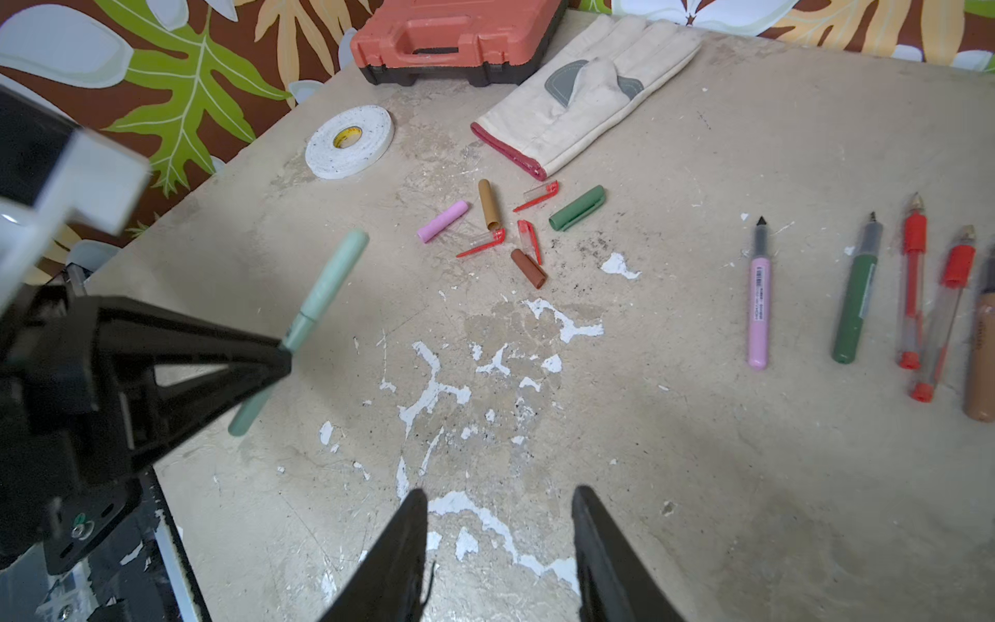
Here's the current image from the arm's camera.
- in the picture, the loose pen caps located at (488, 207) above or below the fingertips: above
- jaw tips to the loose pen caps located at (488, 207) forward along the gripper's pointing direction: 28 centimeters
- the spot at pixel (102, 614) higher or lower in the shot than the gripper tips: lower
